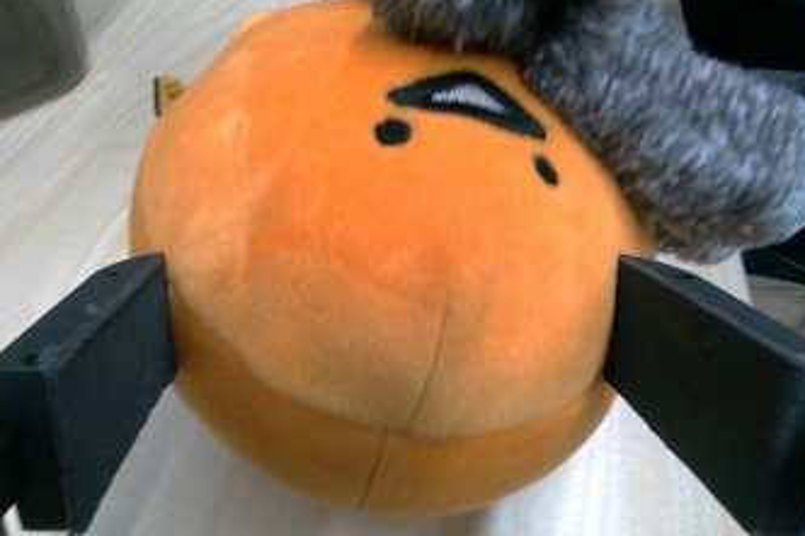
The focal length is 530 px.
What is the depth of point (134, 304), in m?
0.074
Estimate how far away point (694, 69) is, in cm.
10.1
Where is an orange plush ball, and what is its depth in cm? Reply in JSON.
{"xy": [386, 219], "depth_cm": 7.5}
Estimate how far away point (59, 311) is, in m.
0.069
